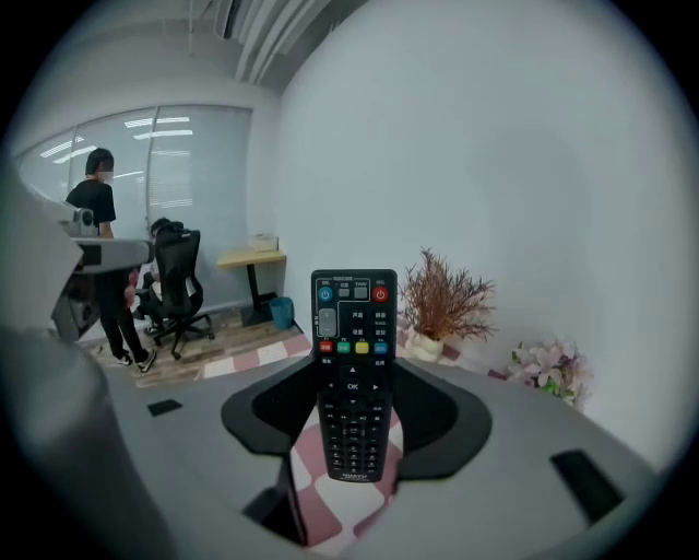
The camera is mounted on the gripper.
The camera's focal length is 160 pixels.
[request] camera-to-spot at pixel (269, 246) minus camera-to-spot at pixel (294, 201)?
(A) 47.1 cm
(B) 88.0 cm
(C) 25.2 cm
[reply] A
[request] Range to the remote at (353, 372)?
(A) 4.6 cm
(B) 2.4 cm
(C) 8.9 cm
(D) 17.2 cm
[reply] C
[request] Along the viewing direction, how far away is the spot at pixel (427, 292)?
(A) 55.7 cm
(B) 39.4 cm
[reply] B
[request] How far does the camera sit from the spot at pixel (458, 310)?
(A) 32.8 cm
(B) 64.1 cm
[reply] A
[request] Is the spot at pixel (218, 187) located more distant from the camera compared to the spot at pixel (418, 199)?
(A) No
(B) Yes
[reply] B
